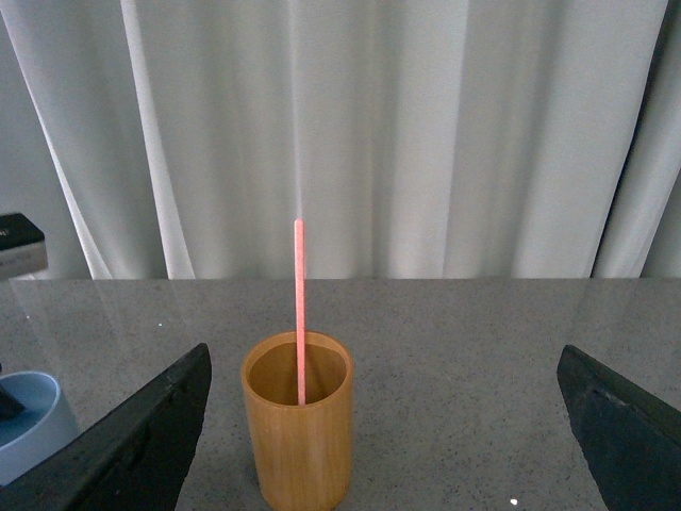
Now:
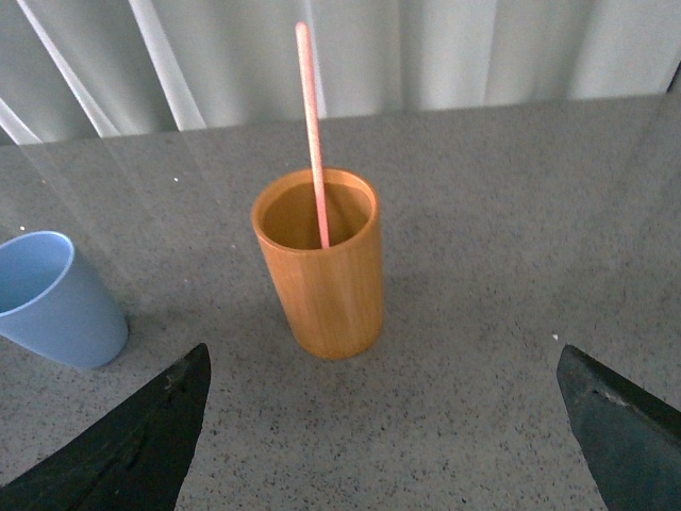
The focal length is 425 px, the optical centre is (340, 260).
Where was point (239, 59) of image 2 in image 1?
[234, 225]
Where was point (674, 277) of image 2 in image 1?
hidden
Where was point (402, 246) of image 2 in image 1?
[370, 403]
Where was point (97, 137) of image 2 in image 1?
[89, 279]
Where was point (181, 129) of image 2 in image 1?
[171, 278]
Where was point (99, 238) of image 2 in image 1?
[74, 378]
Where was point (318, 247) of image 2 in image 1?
[296, 403]
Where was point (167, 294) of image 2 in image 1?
hidden
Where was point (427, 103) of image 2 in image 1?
[394, 273]
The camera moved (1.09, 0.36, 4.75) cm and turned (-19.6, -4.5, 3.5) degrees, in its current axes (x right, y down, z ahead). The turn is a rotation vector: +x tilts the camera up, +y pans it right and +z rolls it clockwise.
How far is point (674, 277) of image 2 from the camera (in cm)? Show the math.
Match in image 1: hidden, so can't triangulate
Estimated depth ≈ 35.5 cm
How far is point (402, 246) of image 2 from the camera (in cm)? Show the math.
Match in image 1: (370, 403)
Lens distortion: small
Without the rotation = (370, 403) rotated by (19.6, 4.5, -3.5) degrees = (406, 250)
Disparity in x = 406 − 402 = 4 px, too small to triangulate
Estimated depth ≈ 41.2 cm
